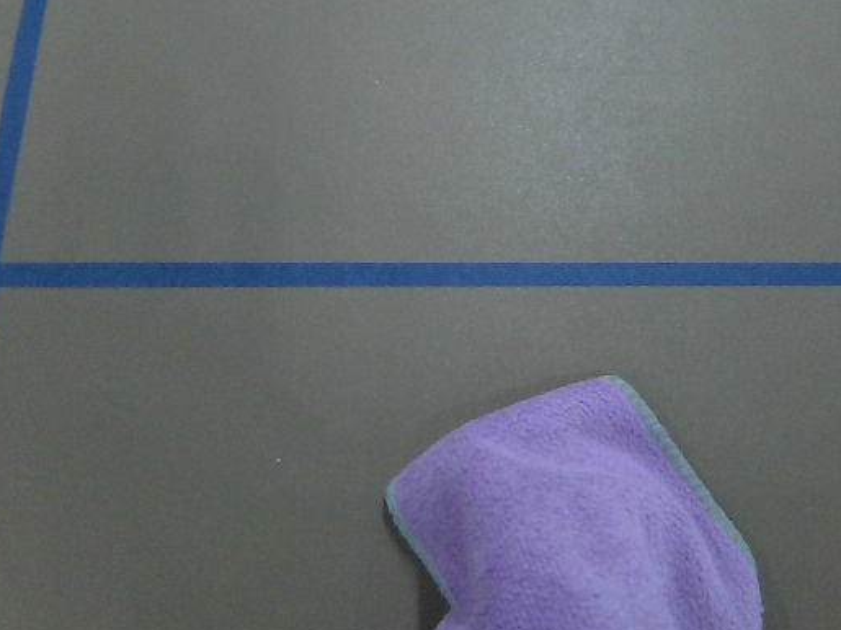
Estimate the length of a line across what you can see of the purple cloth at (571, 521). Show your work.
Real size ≈ 11.8 cm
Edges: (396, 521), (729, 521)
Apparent size = 729 - 396 = 333 px
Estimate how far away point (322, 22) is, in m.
0.336
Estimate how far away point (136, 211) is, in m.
0.300
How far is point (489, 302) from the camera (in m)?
0.298
